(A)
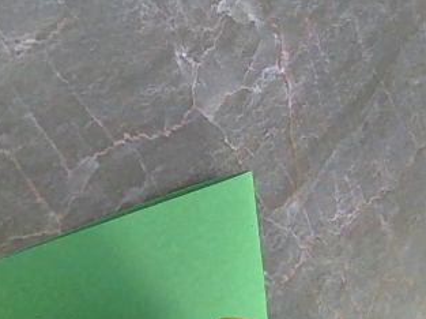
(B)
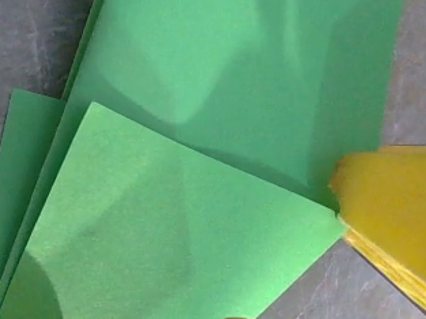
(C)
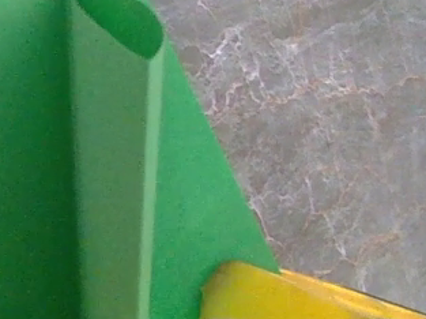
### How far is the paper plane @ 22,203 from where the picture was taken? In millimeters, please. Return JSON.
{"answer_mm": 94}

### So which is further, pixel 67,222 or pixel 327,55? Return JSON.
{"answer": "pixel 327,55"}

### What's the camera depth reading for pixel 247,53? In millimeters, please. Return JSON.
{"answer_mm": 155}

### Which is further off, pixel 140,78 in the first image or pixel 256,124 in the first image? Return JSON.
{"answer": "pixel 256,124 in the first image"}

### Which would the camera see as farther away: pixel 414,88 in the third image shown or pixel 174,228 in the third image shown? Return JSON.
{"answer": "pixel 414,88 in the third image shown"}

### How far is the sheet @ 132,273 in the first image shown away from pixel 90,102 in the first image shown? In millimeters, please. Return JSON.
{"answer_mm": 34}

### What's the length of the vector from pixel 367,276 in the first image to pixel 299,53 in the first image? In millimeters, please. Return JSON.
{"answer_mm": 74}

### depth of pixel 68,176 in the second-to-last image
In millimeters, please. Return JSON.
{"answer_mm": 86}

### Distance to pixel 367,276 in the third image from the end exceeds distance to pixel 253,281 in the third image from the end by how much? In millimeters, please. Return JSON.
{"answer_mm": 44}

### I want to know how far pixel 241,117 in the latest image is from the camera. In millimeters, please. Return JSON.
{"answer_mm": 154}

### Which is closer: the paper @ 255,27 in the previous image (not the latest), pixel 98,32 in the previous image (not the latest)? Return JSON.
{"answer": "pixel 98,32 in the previous image (not the latest)"}

